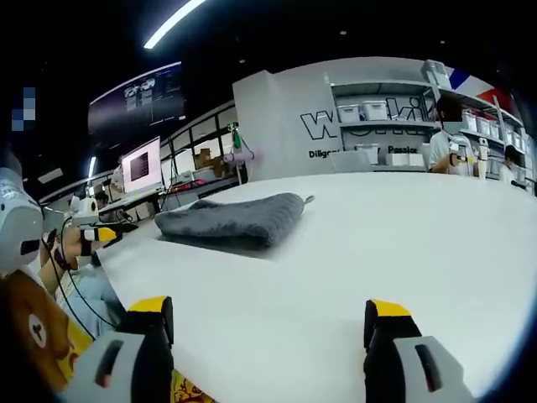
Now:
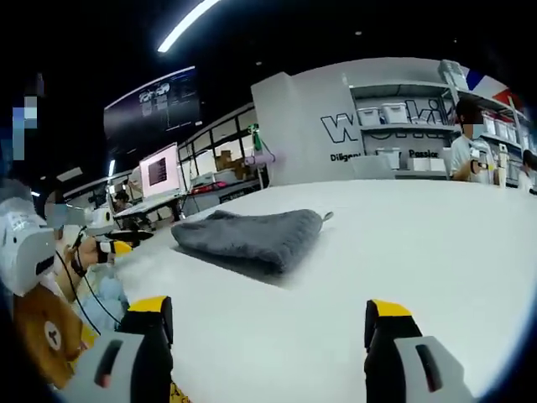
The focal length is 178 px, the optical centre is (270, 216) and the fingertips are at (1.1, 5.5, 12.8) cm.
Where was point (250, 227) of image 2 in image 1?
[235, 210]
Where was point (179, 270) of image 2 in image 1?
[164, 258]
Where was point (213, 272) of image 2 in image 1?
[199, 254]
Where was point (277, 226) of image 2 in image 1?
[261, 208]
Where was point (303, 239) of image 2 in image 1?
[287, 216]
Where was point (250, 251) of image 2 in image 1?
[238, 228]
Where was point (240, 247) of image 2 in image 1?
[227, 225]
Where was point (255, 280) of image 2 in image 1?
[242, 255]
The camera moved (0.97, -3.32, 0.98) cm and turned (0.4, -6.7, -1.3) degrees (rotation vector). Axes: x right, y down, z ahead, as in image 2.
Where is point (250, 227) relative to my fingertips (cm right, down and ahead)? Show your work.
Match in image 1: (235, 210)
Lens distortion: small
Without the rotation = (235, 210) rotated by (-0.4, 6.7, 1.3) degrees = (256, 211)
Parallax in y = 211 - 227 = -16 px
Pixels from centre = 211 - 216 = -5 px
Depth = (focal length · move down - pixels from centre · move ahead) / parallax = (178 · (-3.32) - (-5) · 0.98) / (-16) = (-590.96 - (-4.9)) / (-16) = -586.06 / (-16) = 36.6 cm
Right of the camera = (x - centre x) · depth / focal length = (250 - 270) · 36.6 / 178 = -4.1 cm
Down from the camera = (y - centre y) · depth / focal length = (227 - 216) · 36.6 / 178 = 2.3 cm
Offset = (right, down, depth) - fingertips = (-4.1, 2.3, 36.6) - (1.1, 5.5, 12.8) = (-5.2, -3.2, 23.8) cm
If I closed now, would that point be between the fingertips? no
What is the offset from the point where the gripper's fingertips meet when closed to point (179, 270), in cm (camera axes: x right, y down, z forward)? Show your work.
Match in image 1: (164, 258)
Lens distortion: too large to triangulate
Depth by eye ≈ 31.0 cm
Right of the camera ≈ -18.0 cm
Down from the camera ≈ 10.8 cm
Offset = (right, down, depth) - fingertips = (-18.0, 10.8, 31.0) - (1.1, 5.5, 12.8) = (-19.1, 5.3, 18.2) cm
If I closed now, would that point be between the fingertips? no
